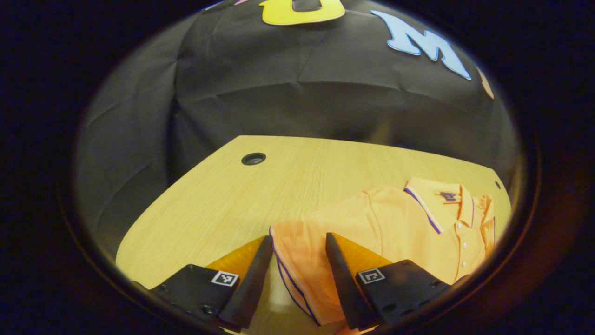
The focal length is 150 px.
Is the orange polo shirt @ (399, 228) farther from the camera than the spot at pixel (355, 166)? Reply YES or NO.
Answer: NO
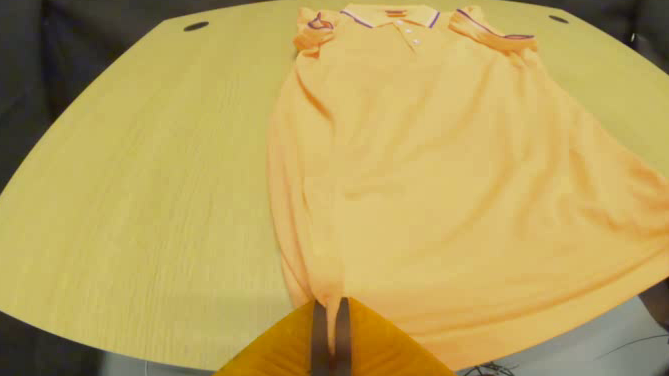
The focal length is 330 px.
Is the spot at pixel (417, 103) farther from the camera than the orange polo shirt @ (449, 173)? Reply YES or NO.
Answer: YES
